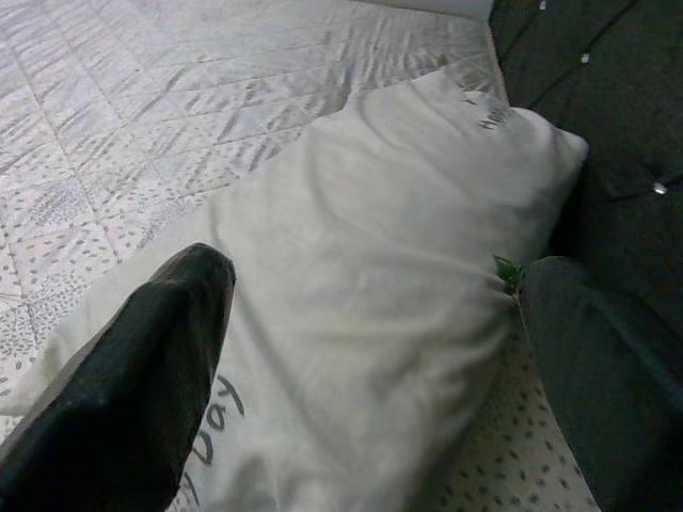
- What distance separates the surface at 632,114 from the camera? Measure in m. Just the number.
= 0.480
- which one closer to camera, the surface at 291,258 or the surface at 606,136?
= surface at 291,258
- Camera-to-surface at 477,396 range? Measure in m. Just the number.
= 0.334
- Find the depth of the surface at 481,265. Measure in m. Just the number.
= 0.371
